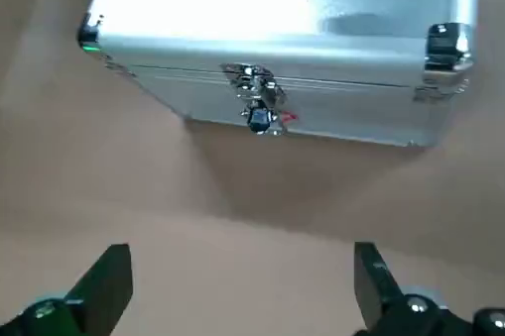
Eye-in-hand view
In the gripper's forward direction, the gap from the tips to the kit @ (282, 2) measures 7.8 cm.
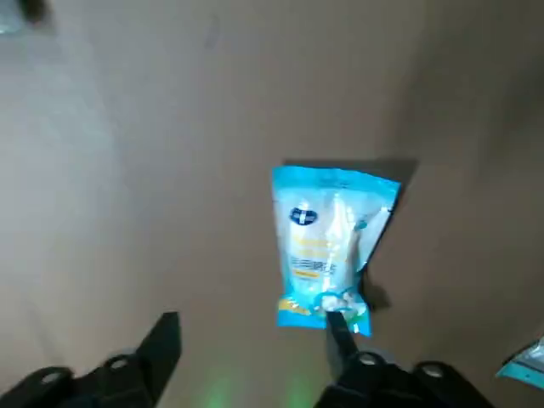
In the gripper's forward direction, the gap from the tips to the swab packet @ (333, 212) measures 11.0 cm.
